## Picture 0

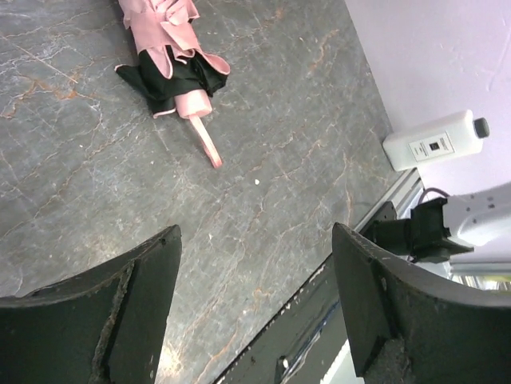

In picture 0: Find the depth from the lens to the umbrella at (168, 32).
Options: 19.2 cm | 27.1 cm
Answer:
27.1 cm
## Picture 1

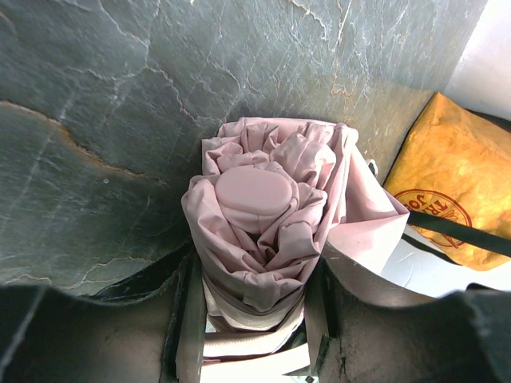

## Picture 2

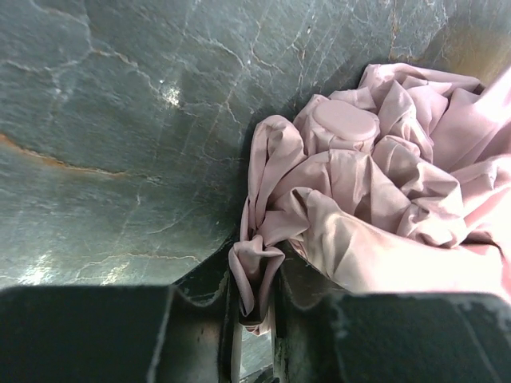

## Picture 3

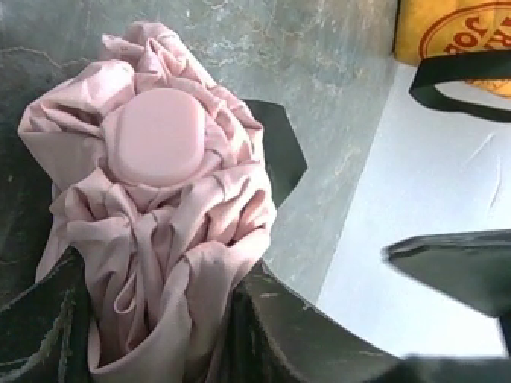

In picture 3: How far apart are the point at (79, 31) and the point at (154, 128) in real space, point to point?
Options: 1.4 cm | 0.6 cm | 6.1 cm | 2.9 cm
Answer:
6.1 cm
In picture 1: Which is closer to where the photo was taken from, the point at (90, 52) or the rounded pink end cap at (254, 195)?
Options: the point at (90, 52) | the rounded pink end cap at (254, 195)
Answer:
the point at (90, 52)
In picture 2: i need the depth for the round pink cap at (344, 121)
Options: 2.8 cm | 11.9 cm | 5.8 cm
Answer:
11.9 cm
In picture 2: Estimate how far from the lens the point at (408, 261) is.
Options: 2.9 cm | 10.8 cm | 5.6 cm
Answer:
10.8 cm
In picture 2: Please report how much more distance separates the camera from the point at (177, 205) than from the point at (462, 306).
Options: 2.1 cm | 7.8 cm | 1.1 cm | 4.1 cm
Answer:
7.8 cm
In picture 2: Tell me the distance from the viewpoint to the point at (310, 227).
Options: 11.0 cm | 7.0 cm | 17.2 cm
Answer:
11.0 cm
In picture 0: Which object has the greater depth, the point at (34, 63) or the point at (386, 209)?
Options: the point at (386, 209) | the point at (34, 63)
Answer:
the point at (386, 209)
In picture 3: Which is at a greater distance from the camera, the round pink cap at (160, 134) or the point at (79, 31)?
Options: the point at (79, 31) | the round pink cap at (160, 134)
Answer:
the point at (79, 31)
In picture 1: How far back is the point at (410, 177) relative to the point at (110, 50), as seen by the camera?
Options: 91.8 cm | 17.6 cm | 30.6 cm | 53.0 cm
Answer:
53.0 cm
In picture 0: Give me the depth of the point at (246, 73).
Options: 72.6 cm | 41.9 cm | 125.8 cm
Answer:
41.9 cm
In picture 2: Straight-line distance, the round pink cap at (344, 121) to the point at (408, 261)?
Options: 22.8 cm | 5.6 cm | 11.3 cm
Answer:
5.6 cm
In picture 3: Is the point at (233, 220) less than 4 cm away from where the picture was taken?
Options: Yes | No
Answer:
No
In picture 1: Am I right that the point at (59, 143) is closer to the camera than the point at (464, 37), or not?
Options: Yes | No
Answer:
Yes
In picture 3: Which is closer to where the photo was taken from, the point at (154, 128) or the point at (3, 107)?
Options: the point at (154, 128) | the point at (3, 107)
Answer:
the point at (154, 128)
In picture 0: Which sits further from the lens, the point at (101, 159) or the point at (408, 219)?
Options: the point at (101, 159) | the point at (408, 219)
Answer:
the point at (408, 219)
